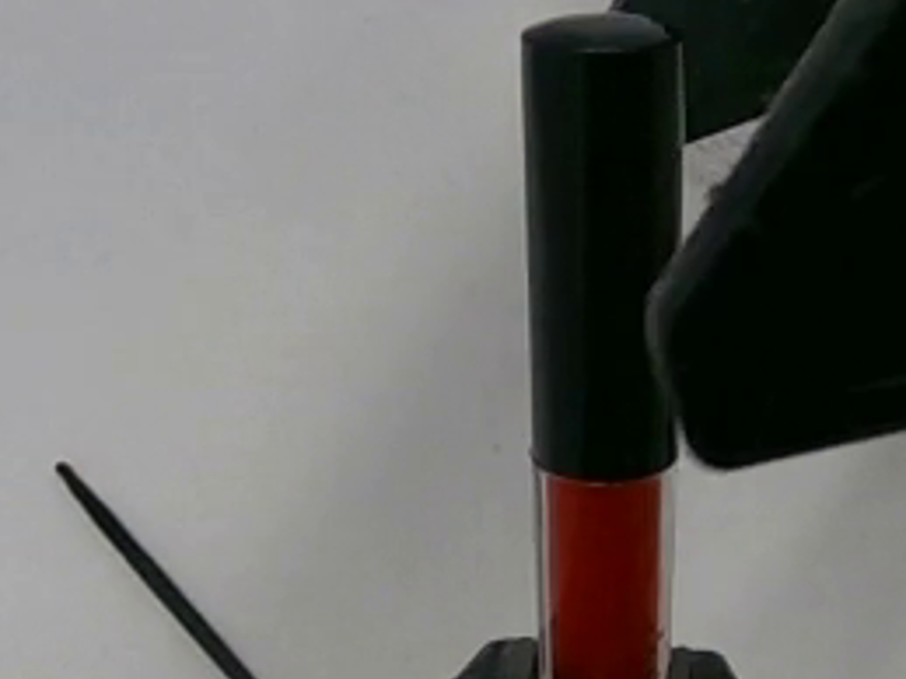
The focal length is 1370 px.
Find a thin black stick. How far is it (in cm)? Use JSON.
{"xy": [131, 551], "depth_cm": 39.3}
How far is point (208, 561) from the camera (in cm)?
39.6
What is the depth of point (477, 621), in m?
0.397
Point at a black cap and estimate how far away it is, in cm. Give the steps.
Pixel: (606, 134)
Edges: (603, 15), (603, 477)
Apparent size = 477 - 15 = 462 px
Real size: about 3.8 cm
Distance = focal length * real size / apparent size = 1370 * 3.8 / 462 = 11.3 cm
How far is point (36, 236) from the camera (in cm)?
43.2
